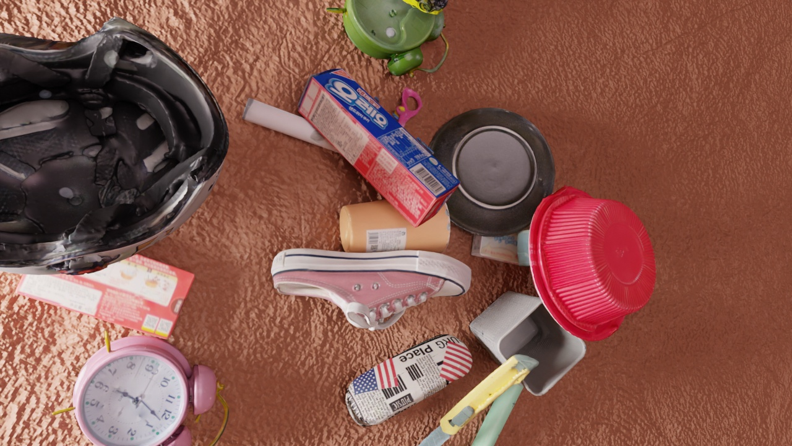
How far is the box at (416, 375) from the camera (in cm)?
68.6
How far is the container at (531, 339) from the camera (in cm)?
72.5
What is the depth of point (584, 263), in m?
0.652
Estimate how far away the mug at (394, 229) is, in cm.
69.9
